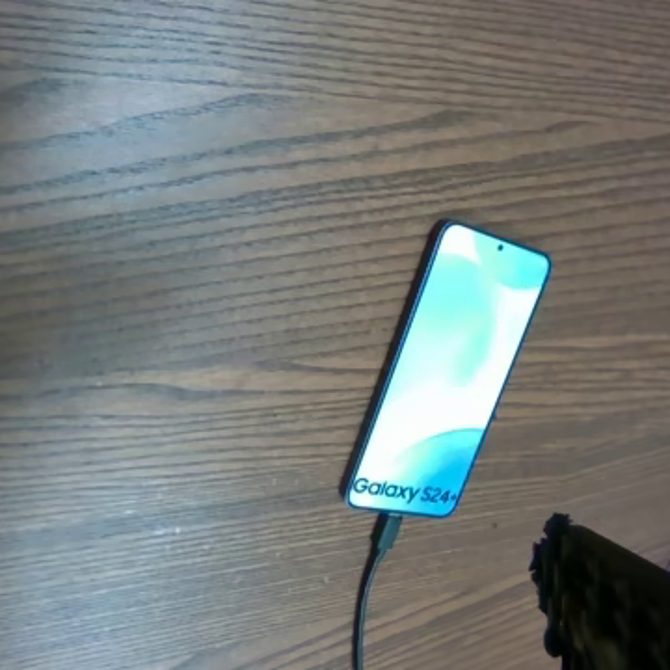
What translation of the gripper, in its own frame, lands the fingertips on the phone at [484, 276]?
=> Right 11.5 centimeters; down 3.6 centimeters; forward 22.0 centimeters.
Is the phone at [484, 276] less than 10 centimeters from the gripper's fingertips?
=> No.
